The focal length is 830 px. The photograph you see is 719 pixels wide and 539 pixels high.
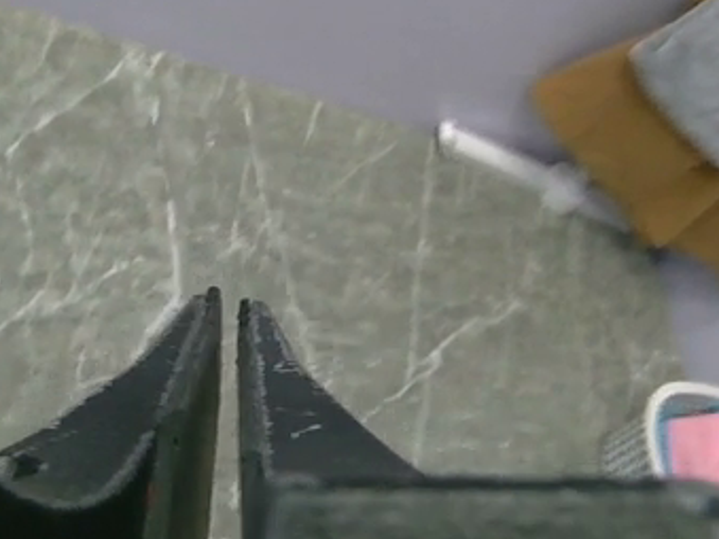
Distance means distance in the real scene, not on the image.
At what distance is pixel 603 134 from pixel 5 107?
0.590 metres

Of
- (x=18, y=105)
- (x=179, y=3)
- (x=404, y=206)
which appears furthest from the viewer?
(x=404, y=206)

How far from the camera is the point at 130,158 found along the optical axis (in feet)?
2.316

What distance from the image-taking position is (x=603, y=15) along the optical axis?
81.7cm

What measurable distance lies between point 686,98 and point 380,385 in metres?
0.392

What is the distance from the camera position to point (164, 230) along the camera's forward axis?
0.695m

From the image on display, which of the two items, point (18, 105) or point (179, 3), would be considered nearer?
point (18, 105)

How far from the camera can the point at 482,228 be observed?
924mm

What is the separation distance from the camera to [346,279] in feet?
2.580

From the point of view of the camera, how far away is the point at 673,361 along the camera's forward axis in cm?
101.1

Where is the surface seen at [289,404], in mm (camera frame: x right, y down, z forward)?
(-8, 15, 96)

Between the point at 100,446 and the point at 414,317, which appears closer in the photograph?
the point at 100,446

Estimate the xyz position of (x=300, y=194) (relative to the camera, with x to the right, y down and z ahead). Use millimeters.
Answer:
(-58, -73, 798)

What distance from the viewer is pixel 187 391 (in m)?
0.099

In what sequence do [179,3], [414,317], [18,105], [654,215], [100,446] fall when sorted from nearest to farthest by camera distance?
1. [100,446]
2. [18,105]
3. [179,3]
4. [414,317]
5. [654,215]

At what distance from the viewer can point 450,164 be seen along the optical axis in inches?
37.09

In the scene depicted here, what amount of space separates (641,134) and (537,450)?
0.332 m

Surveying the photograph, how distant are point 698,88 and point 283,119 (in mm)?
390

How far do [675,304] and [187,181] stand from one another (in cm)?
64.3

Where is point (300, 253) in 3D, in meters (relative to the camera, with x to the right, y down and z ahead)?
(-0.056, -0.015, 0.767)

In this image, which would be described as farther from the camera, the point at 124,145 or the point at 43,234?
the point at 124,145

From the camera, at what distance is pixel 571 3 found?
2.617 ft
